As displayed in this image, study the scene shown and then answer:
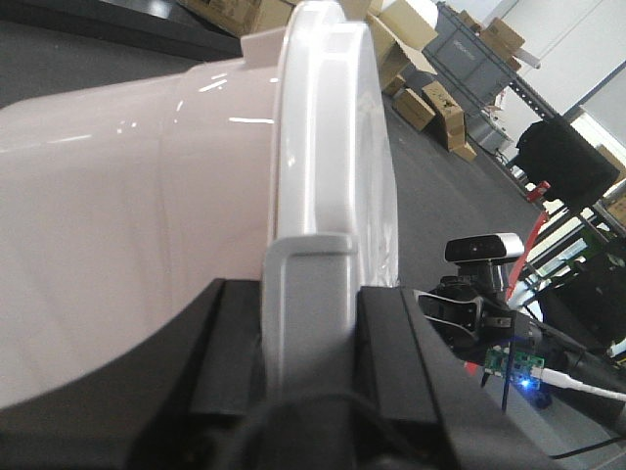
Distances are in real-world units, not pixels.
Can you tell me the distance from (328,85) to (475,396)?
0.070 meters

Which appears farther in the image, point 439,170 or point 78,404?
point 439,170

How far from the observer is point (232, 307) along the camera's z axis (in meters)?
0.097

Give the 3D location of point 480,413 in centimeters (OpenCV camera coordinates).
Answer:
(2.6, 2.9, 7.0)

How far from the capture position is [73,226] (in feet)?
0.524

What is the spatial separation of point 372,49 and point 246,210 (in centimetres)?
6.1

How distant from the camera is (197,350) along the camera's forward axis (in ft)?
0.271

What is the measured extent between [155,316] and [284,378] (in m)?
0.076

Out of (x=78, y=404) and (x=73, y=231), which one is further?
(x=73, y=231)

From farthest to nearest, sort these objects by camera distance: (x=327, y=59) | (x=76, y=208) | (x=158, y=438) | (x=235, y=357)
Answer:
1. (x=76, y=208)
2. (x=327, y=59)
3. (x=235, y=357)
4. (x=158, y=438)

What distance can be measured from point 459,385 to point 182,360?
44 mm

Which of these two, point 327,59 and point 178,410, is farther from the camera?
point 327,59

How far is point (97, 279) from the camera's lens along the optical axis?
15.9cm

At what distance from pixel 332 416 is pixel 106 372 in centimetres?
3.9

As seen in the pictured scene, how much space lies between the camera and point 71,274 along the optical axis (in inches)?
6.36

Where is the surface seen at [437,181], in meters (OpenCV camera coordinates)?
(0.445, -0.106, 1.562)

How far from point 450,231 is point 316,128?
3.876 ft

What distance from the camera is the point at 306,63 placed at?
112mm

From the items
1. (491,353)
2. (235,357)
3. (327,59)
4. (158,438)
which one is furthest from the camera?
(491,353)

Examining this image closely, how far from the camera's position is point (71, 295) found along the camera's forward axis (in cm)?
16.2

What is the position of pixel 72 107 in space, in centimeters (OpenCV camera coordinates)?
(-8.3, -3.9, 17.7)

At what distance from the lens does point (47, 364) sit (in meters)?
0.166

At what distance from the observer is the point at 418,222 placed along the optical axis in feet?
3.720
